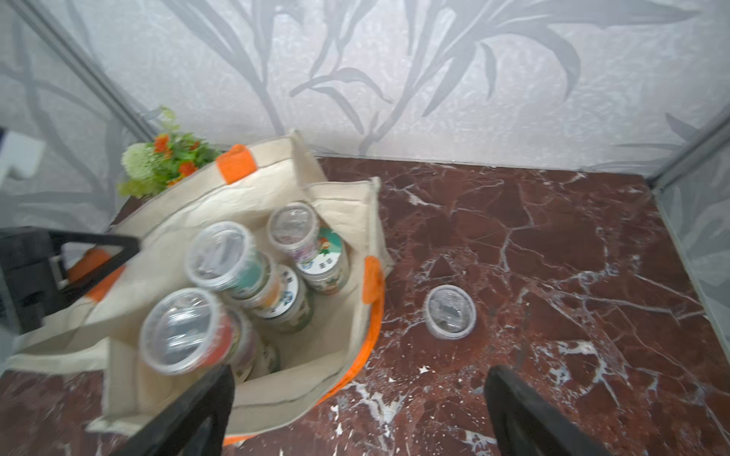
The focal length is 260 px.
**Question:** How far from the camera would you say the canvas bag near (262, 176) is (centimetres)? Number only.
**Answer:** 30.4

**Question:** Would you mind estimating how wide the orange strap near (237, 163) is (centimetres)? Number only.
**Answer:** 4.0

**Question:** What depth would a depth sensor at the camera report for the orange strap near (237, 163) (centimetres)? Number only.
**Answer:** 28.7

